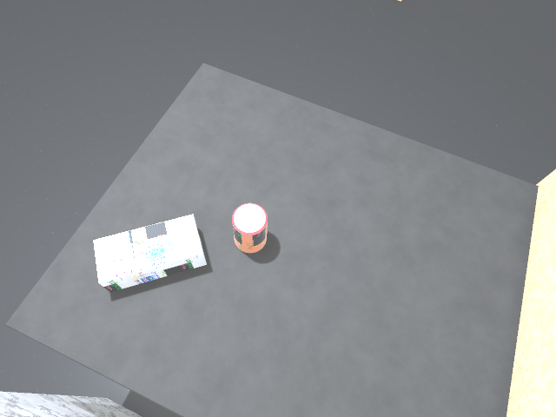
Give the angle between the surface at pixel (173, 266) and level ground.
89 deg

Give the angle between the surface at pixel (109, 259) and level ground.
0 deg

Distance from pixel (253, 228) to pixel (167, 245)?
0.183 m

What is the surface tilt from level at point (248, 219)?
0 deg

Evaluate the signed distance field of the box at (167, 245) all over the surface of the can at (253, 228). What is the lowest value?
0.073 m

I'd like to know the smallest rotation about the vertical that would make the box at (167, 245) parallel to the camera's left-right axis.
18 deg

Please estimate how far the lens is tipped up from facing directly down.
27 deg

